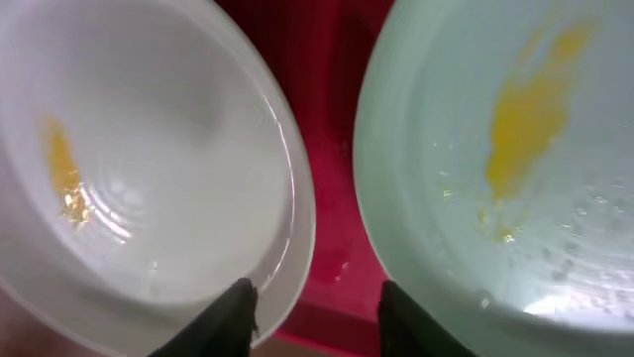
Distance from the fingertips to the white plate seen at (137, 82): 11 cm.
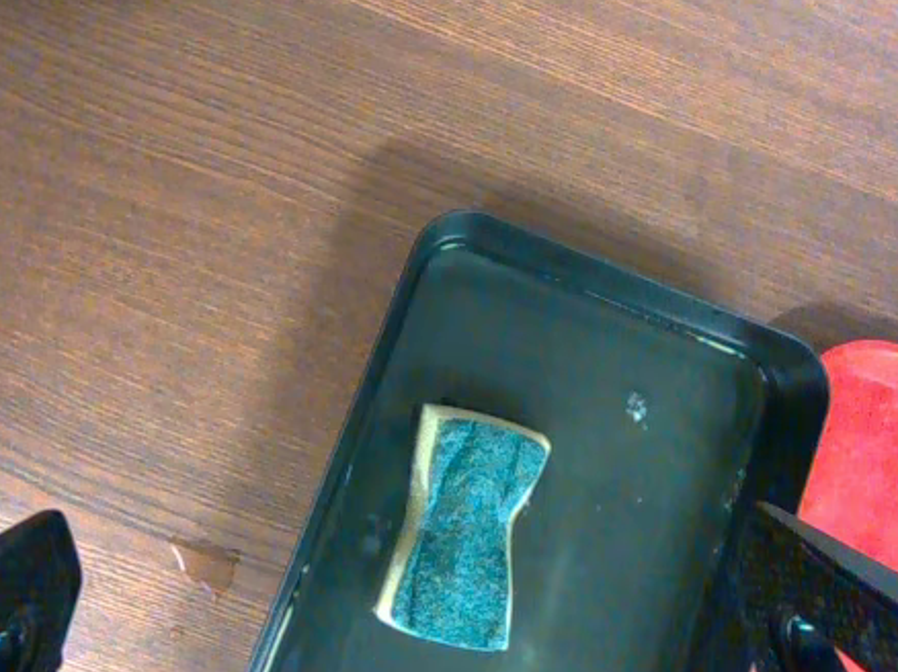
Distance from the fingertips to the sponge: 19 cm.
